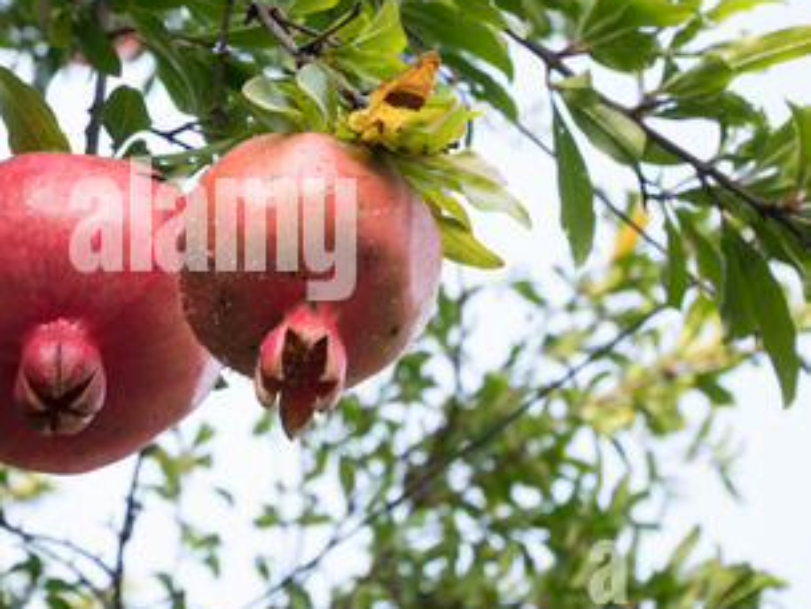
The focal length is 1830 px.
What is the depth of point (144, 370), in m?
0.45
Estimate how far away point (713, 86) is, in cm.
56.5
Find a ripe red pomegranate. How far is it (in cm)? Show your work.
Position in the image: (51, 315)
Edge pixels: (14, 158), (89, 469)
Size in pixels = sqrt((89 - 14)^2 + (469 - 158)^2) = 320 px
Physical size ≈ 7.7 cm
Depth = focal length * physical size / size in pixels = 1830 * 7.7 / 320 = 44.0 cm
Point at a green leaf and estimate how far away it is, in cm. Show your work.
Position in the image: (767, 312)
Edge pixels: (729, 227), (793, 400)
Size in pixels = sqrt((793 - 729)^2 + (400 - 227)^2) = 184 px
Physical size ≈ 5.7 cm
Depth = focal length * physical size / size in pixels = 1830 * 5.7 / 184 = 56.7 cm
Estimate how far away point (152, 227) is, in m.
0.44
